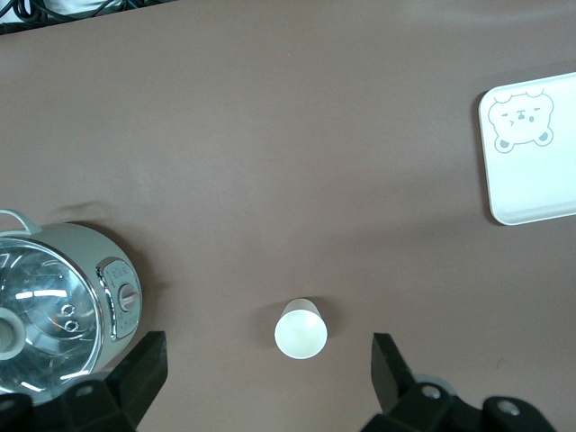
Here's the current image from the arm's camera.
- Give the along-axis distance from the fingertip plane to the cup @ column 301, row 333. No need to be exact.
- I'd say 33 centimetres.
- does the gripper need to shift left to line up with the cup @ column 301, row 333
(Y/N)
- N
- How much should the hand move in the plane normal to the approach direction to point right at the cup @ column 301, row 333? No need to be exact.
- Move 2 centimetres to the right and 13 centimetres down.
